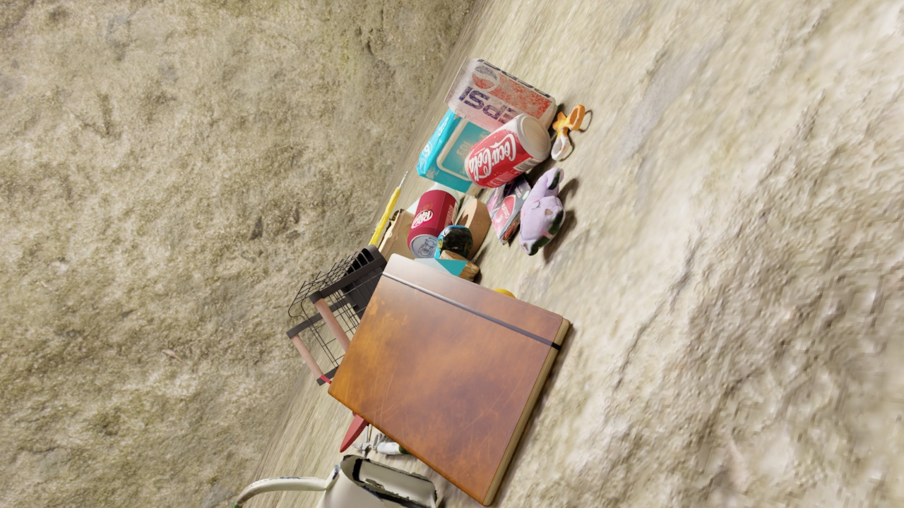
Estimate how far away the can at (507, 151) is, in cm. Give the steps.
Edges: (470, 179), (546, 127)
Real span: about 11.7 cm
Apparent span = sqrt((546 - 470)^2 + (179 - 127)^2) = 92 px
Focal length: about 650 px
Distance = focal length * real span / apparent span = 650 * 11.7 / 92 = 82.7 cm
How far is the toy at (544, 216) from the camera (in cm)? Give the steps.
Edges: (545, 171), (539, 249)
Real span: about 8.1 cm
Apparent span = sqrt((545 - 539)^2 + (249 - 171)^2) = 78 px
Distance = focal length * real span / apparent span = 650 * 8.1 / 78 = 67.5 cm
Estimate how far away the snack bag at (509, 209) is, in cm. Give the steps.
Edges: (524, 174), (502, 244)
Real span: about 9.5 cm
Apparent span = sqrt((524 - 502)^2 + (244 - 174)^2) = 73 px
Distance = focal length * real span / apparent span = 650 * 9.5 / 73 = 84.6 cm
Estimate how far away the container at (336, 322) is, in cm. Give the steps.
Edges: (375, 246), (313, 377)
Real span: about 22.6 cm
Apparent span = sqrt((375 - 313)^2 + (377 - 246)^2) = 145 px
Distance = focal length * real span / apparent span = 650 * 22.6 / 145 = 101.3 cm
